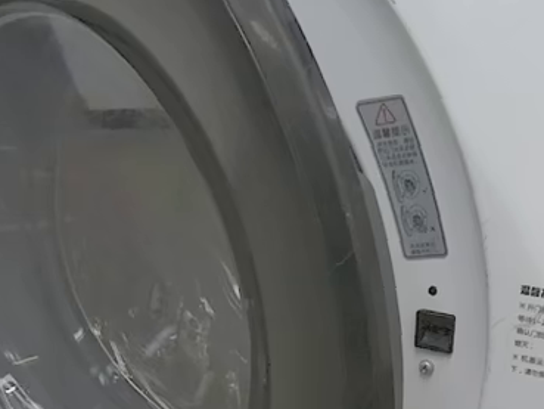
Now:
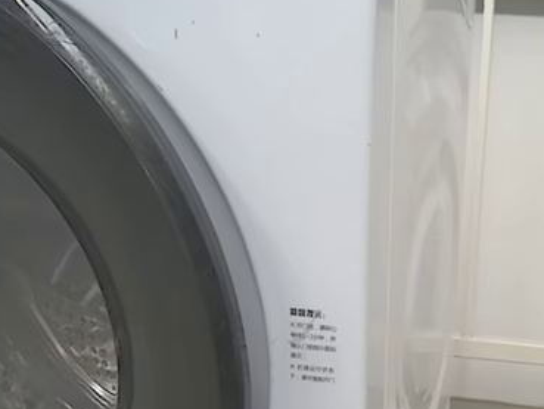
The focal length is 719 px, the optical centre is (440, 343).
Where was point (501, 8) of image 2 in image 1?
out of view
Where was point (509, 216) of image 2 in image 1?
out of view
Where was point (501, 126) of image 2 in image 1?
out of view
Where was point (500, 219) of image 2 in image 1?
out of view
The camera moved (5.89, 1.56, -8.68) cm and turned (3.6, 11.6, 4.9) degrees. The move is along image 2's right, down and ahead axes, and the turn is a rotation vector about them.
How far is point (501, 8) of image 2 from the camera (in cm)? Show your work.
In image 1: out of view, so can't triangulate
Depth: about 119.6 cm
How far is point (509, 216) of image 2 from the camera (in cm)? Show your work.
In image 1: out of view, so can't triangulate
Depth: about 128.7 cm
